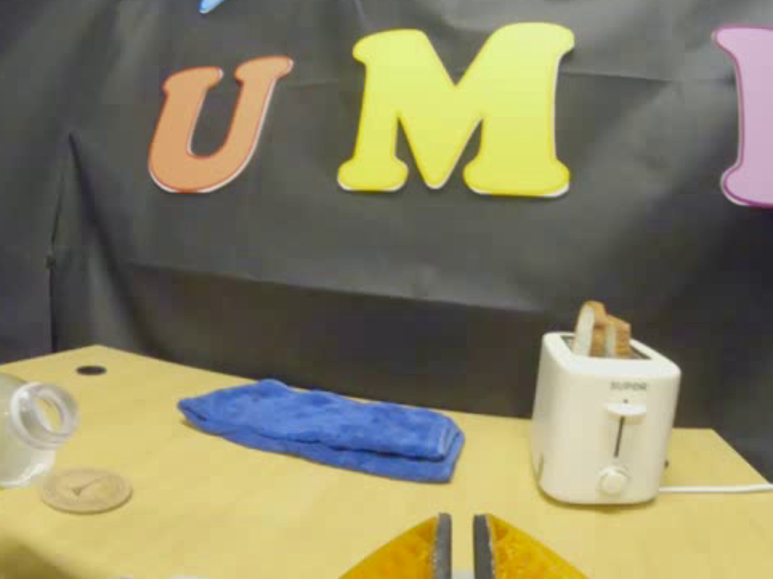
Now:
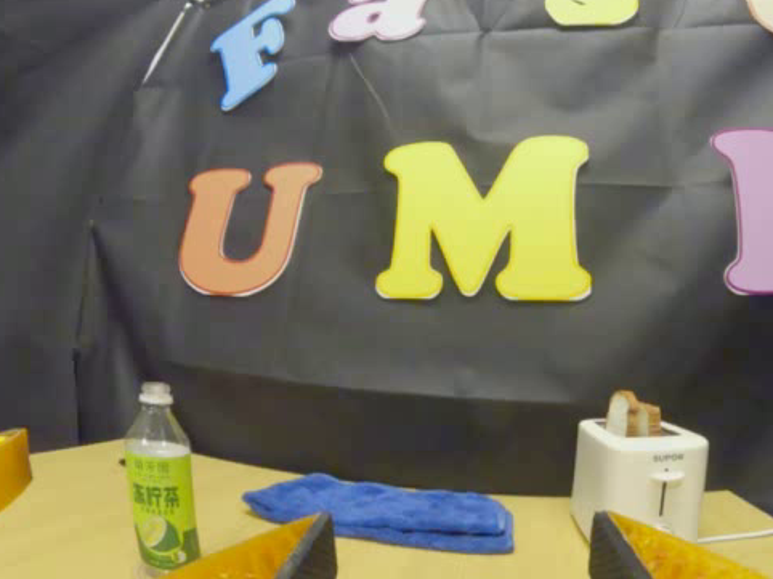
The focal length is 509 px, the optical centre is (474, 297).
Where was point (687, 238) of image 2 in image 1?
[681, 137]
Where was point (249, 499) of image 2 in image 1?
[184, 407]
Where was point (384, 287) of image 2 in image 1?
[346, 179]
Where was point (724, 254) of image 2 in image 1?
[722, 157]
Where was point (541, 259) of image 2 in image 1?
[514, 150]
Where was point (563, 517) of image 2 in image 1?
[519, 443]
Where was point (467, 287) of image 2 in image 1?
[433, 179]
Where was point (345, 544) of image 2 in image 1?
[270, 460]
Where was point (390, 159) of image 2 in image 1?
[359, 47]
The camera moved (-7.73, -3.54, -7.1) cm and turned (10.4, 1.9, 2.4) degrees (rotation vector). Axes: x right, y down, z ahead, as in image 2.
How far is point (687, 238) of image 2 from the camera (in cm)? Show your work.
In image 1: (681, 137)
Lens distortion: too large to triangulate
Depth ≈ 72.1 cm
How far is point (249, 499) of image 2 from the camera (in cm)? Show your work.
In image 1: (184, 407)
Lens distortion: too large to triangulate
Depth ≈ 57.4 cm
